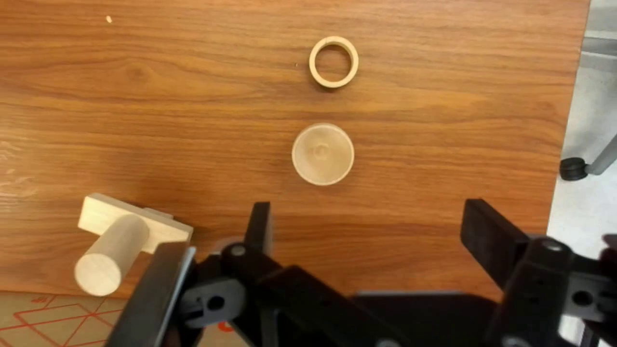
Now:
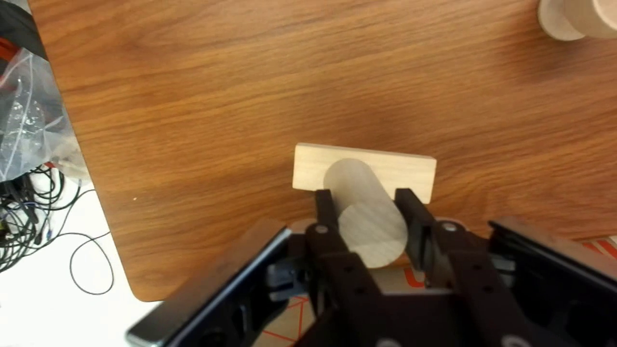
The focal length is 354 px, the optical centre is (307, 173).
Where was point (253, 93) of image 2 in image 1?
[80, 141]
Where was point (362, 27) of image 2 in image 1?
[174, 116]
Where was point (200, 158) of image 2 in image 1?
[26, 179]
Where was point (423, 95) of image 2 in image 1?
[212, 178]
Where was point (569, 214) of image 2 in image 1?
hidden
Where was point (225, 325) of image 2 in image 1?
on the gripper
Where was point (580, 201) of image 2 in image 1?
hidden
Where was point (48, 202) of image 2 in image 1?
out of view
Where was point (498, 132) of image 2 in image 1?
hidden
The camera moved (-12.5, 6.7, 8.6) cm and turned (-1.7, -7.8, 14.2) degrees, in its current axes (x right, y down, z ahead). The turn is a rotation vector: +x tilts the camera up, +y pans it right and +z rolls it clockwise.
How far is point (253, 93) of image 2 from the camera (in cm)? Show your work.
Same point in image 1: (80, 141)
Lens distortion: small
Corrected for the turn = (80, 141) rotated by (1.7, 7.8, -14.2) degrees = (140, 180)
Parallax in x = 140 − 253 = -113 px
Pixels from centre = 140 − 307 = -167 px
Depth = (focal length × move right − pixels from centre × move ahead) ÷ parallax = (354 × (-12.5) − (-167) × 8.6) ÷ (-113) = (-4425 − (-1436.2)) ÷ (-113) = -2988.8 ÷ (-113) = 26.4 cm
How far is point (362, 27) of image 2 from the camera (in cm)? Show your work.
Same point in image 1: (174, 116)
Lens distortion: small
Corrected for the turn = (174, 116) rotated by (1.7, 7.8, -14.2) degrees = (215, 135)
Parallax in x = 215 − 362 = -147 px
Pixels from centre = 215 − 307 = -92 px
Depth = (focal length × move right − pixels from centre × move ahead) ÷ parallax = (354 × (-12.5) − (-92) × 8.6) ÷ (-147) = (-4425 − (-791.2)) ÷ (-147) = -3633.8 ÷ (-147) = 24.7 cm
